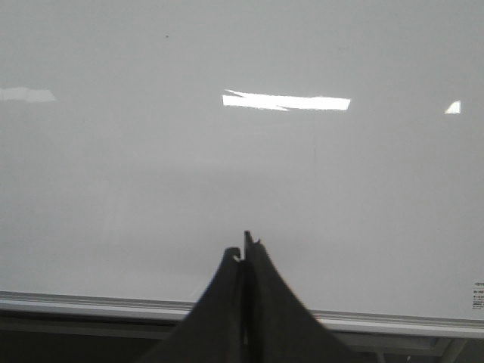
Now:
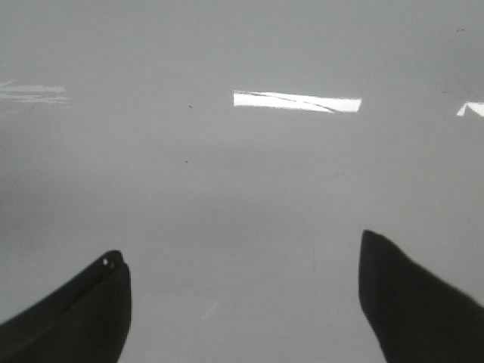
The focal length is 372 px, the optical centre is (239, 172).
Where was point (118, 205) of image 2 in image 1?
[88, 92]
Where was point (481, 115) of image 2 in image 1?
out of view
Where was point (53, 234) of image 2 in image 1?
[13, 128]
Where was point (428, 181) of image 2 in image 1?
[442, 54]
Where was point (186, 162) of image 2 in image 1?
[167, 38]
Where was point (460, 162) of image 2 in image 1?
[476, 32]
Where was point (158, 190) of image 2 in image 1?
[135, 73]
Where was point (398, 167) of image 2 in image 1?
[409, 38]
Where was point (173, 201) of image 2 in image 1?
[152, 86]
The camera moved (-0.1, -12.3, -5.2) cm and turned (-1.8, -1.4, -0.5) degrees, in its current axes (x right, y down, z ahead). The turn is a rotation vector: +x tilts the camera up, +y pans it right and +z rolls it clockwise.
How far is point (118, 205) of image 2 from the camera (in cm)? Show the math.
Match in image 1: (88, 92)
Lens distortion: small
Without the rotation = (88, 92) rotated by (1.8, 1.4, 0.5) degrees = (98, 79)
Shift in y = 79 - 205 = -126 px
Pixels from centre = 79 - 172 = -93 px
Depth = (focal length * move down - pixels from centre * move ahead) / shift = (372 * (-12.3) - (-93) * (-5.2)) / (-126) = (-4575.6 - 483.6) / (-126) = -5059.2 / (-126) = 40.2 cm
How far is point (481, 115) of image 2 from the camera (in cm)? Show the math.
Match in image 1: out of view, so can't triangulate
Depth by eye ≈ 36.6 cm
